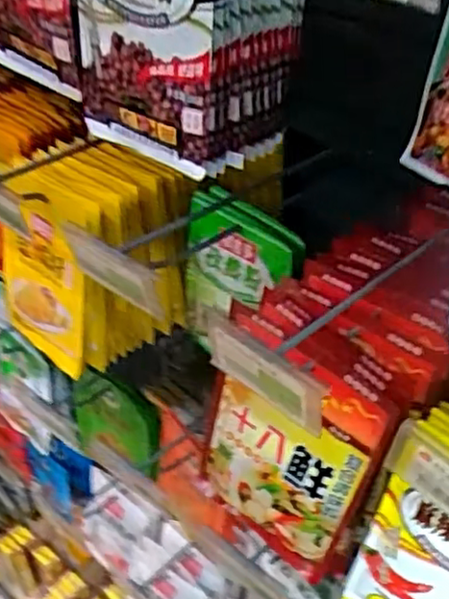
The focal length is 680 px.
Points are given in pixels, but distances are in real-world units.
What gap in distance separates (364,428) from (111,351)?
335 millimetres

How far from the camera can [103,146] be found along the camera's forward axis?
0.71 metres

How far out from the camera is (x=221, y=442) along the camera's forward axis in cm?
57.3

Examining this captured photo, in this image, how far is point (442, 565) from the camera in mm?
415

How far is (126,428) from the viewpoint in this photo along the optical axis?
843 millimetres

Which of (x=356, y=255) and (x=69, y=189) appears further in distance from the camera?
(x=69, y=189)

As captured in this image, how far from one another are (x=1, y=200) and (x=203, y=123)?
0.710 feet

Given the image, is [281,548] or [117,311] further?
[117,311]

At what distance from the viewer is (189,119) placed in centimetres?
47.0

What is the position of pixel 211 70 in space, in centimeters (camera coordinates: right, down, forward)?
(-0.7, -14.1, 45.6)

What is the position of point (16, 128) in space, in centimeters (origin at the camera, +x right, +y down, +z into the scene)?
(-21.7, -17.6, 77.8)

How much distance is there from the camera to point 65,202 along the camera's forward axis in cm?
65.3

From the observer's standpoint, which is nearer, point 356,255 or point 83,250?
point 83,250

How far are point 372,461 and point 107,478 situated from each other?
1.960ft

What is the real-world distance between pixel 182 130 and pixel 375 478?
29.0 centimetres

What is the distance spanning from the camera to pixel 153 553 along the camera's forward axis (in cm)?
91.4

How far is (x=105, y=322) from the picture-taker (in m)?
0.71

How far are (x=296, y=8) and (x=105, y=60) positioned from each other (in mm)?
136

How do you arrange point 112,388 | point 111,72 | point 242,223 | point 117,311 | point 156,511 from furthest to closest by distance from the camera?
point 156,511
point 112,388
point 117,311
point 242,223
point 111,72

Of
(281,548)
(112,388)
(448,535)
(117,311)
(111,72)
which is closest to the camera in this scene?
(448,535)

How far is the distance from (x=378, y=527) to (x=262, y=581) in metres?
0.17

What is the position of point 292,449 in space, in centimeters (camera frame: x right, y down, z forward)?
(5.3, 11.7, 51.6)

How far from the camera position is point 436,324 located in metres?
0.51
